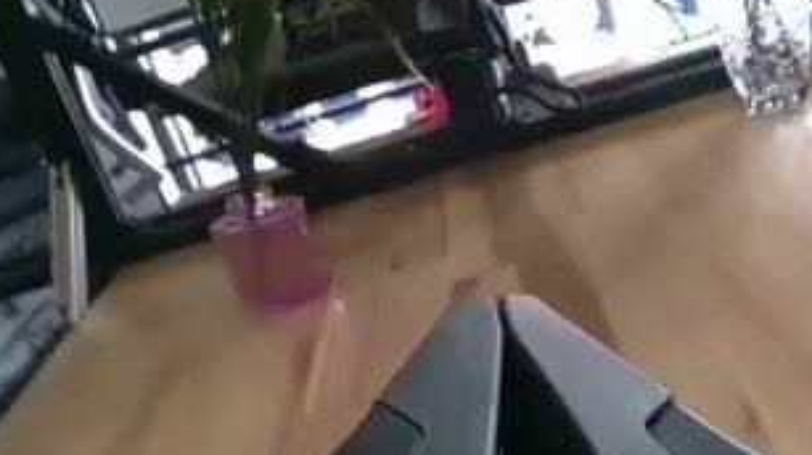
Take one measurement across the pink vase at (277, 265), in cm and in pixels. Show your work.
Physical span ≈ 7.2 cm
Edge pixels: (254, 215), (297, 306)
Span in pixels = √((297 − 254)² + (306 − 215)²) = 101 px
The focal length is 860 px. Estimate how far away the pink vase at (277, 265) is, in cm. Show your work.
Distance from the camera = focal length × physical span / span in pixels = 860 × 7.2 / 101 = 61.3 cm
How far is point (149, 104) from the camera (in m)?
0.773
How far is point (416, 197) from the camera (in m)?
0.733
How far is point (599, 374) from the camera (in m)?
0.080
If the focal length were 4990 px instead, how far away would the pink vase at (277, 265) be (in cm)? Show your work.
Distance from the camera = focal length × physical span / span in pixels = 4990 × 7.2 / 101 = 355.7 cm
